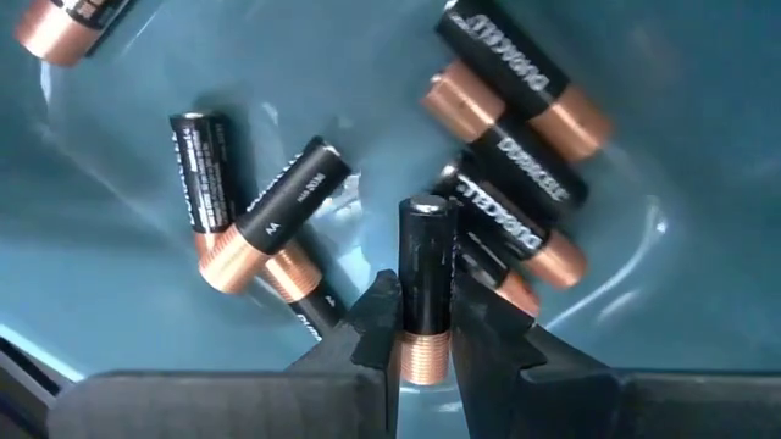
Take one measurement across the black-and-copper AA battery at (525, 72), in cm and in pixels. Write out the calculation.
True span ≈ 1.3 cm
Endpoints: (503, 95), (544, 54)
Span in pixels = √((544 − 503)² + (95 − 54)²) = 58 px
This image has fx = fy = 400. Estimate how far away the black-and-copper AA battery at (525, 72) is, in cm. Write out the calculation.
Distance = focal length × true span ÷ span in pixels = 400 × 1.3 ÷ 58 = 9.0 cm
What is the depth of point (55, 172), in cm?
11.1
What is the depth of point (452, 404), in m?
0.149
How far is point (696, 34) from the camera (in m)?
0.093
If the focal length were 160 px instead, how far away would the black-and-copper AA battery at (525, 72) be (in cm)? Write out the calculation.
Distance = focal length × true span ÷ span in pixels = 160 × 1.3 ÷ 58 = 3.6 cm
